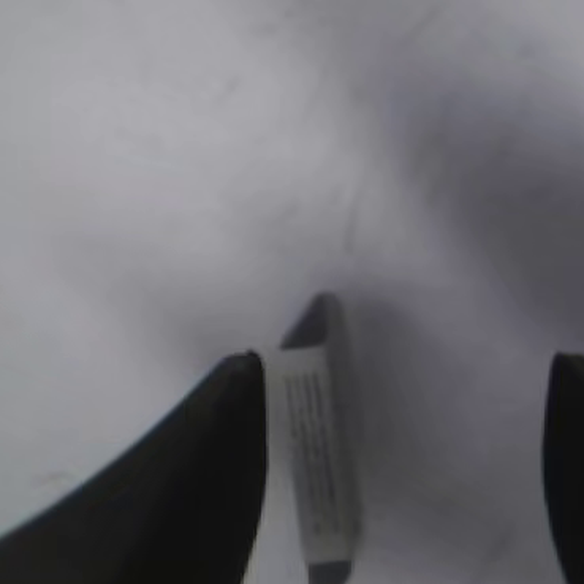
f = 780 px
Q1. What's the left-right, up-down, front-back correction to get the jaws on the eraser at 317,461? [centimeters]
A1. left 1.8 cm; down 4.3 cm; forward 4.0 cm

